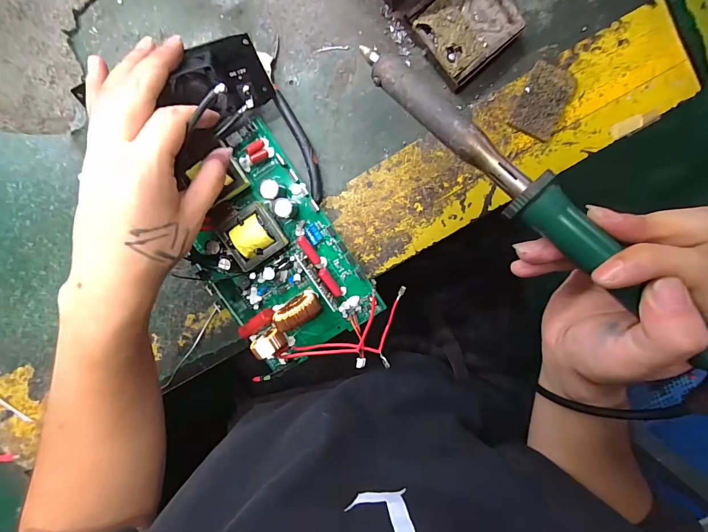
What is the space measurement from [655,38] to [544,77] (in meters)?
0.099

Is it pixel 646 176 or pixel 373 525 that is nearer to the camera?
pixel 373 525

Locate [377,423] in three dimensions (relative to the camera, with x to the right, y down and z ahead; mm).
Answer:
(21, 140, 313)

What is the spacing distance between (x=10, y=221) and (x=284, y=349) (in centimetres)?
28.1

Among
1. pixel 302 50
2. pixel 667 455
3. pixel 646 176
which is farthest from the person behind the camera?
pixel 646 176

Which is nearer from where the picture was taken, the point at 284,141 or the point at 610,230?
the point at 610,230

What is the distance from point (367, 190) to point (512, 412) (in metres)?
0.272

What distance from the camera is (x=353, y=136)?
32.0 cm

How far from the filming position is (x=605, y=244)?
0.186 metres

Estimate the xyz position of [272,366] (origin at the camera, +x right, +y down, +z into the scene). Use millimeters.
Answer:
(-81, 99, 347)

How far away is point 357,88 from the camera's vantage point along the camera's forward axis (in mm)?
312

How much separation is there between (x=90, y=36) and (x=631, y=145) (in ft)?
5.073

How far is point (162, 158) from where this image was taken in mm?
215

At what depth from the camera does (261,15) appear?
1.003 feet

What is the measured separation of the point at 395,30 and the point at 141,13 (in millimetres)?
220

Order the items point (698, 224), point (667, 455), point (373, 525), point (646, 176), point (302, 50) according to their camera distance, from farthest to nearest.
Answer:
point (646, 176) > point (667, 455) > point (302, 50) > point (373, 525) > point (698, 224)

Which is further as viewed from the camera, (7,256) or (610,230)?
(7,256)

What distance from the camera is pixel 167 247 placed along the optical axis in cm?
23.6

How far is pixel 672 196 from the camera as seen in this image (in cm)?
117.1

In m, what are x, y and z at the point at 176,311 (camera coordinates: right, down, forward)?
(-0.174, 0.045, 0.344)

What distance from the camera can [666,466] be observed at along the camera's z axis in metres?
0.669

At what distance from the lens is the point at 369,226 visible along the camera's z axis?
13.07 inches

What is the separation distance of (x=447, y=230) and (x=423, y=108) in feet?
0.462
